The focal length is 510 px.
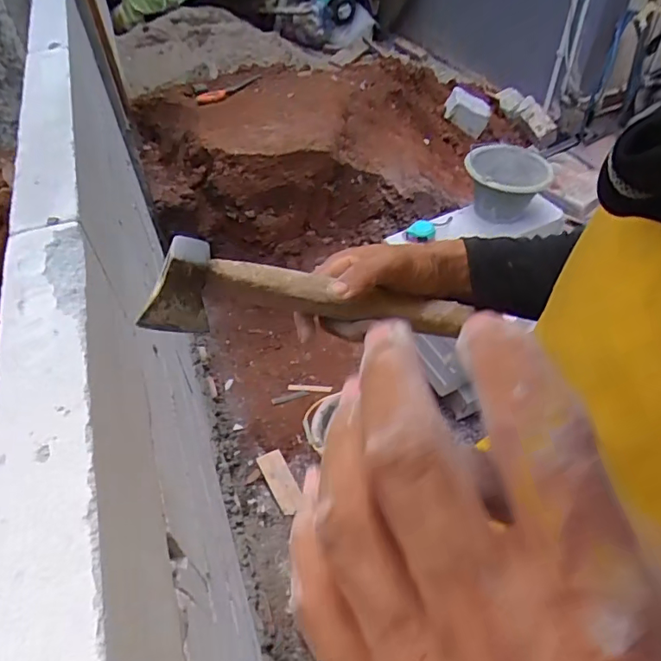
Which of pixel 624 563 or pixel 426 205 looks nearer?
pixel 624 563

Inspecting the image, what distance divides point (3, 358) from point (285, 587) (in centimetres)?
112.0

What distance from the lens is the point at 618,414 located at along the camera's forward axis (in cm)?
22.3

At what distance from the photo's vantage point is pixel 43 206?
579 millimetres

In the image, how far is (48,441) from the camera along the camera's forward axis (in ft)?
1.238

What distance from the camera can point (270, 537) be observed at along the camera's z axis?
55.88 inches

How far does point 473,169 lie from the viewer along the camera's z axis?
1.684 m

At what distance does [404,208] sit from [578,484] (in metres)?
2.124

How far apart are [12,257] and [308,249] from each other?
161.0 centimetres

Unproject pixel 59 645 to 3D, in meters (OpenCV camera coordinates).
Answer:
(-0.156, 0.181, 0.290)

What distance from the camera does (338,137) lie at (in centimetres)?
226.7

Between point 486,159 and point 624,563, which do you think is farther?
point 486,159

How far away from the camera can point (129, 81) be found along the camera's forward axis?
7.443 feet

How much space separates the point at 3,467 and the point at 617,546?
1.305 feet

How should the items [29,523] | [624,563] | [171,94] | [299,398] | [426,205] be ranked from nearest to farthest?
1. [624,563]
2. [29,523]
3. [299,398]
4. [426,205]
5. [171,94]

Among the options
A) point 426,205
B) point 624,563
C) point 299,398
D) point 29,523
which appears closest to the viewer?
point 624,563

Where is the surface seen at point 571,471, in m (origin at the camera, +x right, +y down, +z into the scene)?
(0.050, 0.029, 0.106)

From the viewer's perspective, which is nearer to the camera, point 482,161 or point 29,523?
point 29,523

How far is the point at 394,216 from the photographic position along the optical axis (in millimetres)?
2162

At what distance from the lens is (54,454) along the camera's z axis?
37.1cm

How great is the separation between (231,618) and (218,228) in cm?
143.7

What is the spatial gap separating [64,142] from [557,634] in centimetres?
77.7

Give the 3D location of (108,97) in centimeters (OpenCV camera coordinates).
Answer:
(-60.9, -64.0, 139.0)
